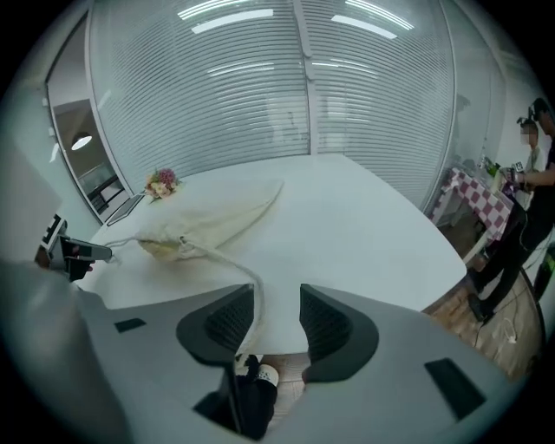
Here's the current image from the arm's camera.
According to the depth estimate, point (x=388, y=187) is 28.2 cm from the camera.
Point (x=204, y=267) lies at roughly 16.9 cm from the camera.
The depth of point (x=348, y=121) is 45.2 cm.
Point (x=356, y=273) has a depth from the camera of 14.0 cm.
